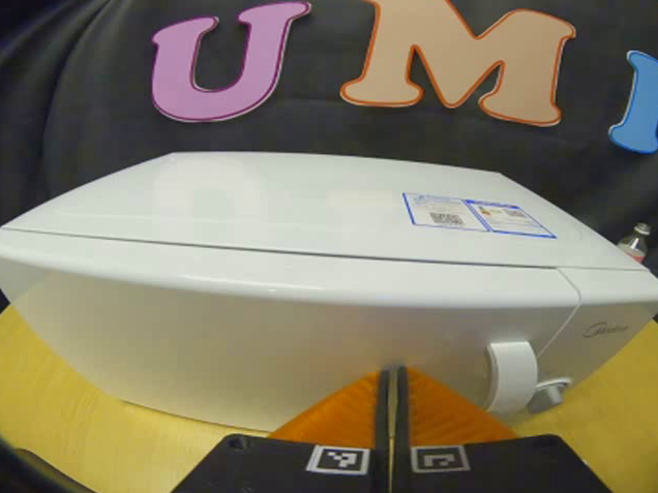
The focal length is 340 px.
depth to the microwave oven near <309, 289> (inches)	4
closer: pixel <334, 311> or pixel <196, 41>	pixel <334, 311>
pixel <333, 353>-to-pixel <195, 134> depth gap (inches)	16
